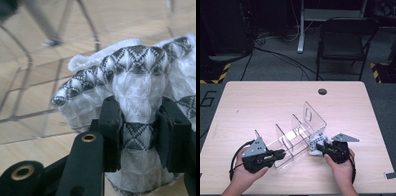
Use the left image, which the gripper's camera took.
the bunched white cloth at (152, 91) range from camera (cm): 7.3
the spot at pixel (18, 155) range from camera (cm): 19.3
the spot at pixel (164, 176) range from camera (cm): 8.8
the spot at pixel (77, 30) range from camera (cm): 31.3
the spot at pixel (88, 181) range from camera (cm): 4.9
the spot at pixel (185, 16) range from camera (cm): 22.7
